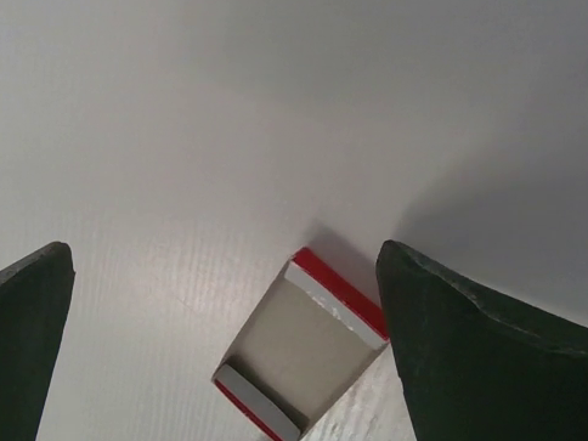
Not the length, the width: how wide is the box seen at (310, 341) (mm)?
About 40 mm

